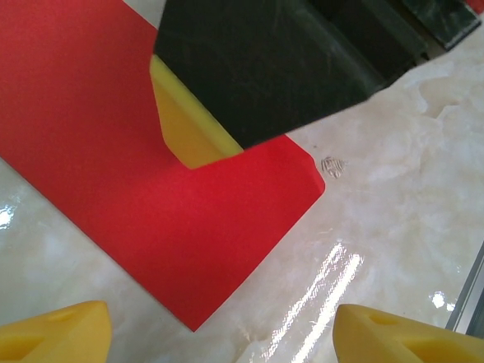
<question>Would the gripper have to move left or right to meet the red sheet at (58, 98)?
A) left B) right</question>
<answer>A</answer>
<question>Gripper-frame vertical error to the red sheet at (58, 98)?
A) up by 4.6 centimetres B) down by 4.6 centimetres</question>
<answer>A</answer>
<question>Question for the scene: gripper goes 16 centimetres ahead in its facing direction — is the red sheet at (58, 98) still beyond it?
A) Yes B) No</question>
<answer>B</answer>
